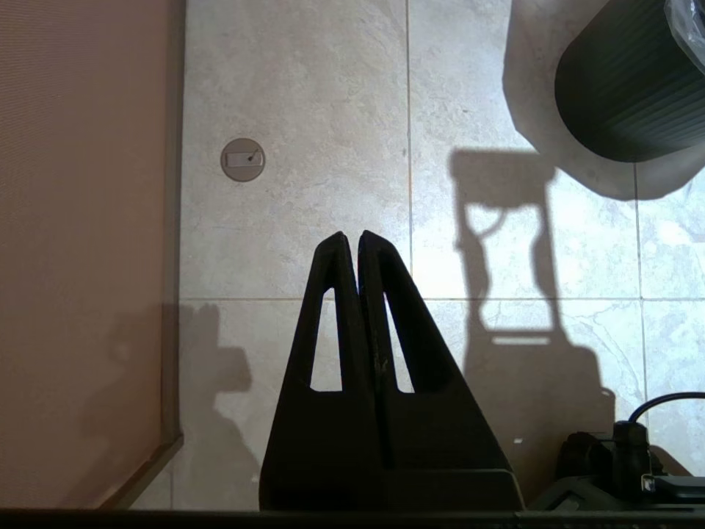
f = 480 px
the surface at (111, 294)-the surface at (316, 51) closer to camera: the surface at (111, 294)
the surface at (530, 364) depth value: 649 millimeters
the surface at (252, 106) distance from the surface at (111, 294): 323 millimeters
the surface at (252, 106) depth value: 637 millimeters
the surface at (574, 120) z-depth: 662 millimeters
lens-to-surface at (647, 254) distance: 673 millimeters
depth reading for the surface at (670, 266): 674 millimeters
straight-line distance the surface at (670, 266) to the surface at (574, 120): 233 millimeters
